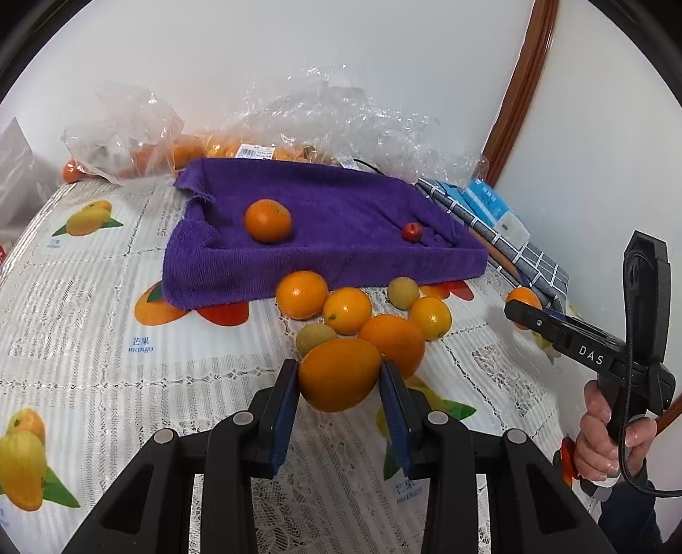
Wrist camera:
- What's the range from the camera to the spot at pixel column 504, row 359 in centimeters?
- Somewhere near 21.3 cm.
- Compared with the spot at pixel column 268, row 102, is the spot at pixel column 387, row 329 closer to the camera? True or false?
- True
- distance from camera to the spot at pixel column 417, row 315 in centimeters?
- It's 19.6 cm away.
- Estimate the extra distance from the camera to the spot at pixel column 423, row 104 compared with the spot at pixel column 174, row 202. (Unit: centimeters)
- 26.9 cm farther.
- Checking: how far is the spot at pixel column 238, row 186 from my camera right now in centimeters?
- Roughly 29.7 cm.
- So how far is the spot at pixel column 387, row 329 from the spot at pixel column 423, row 104 in centimeters?
- 59.8 cm or so.
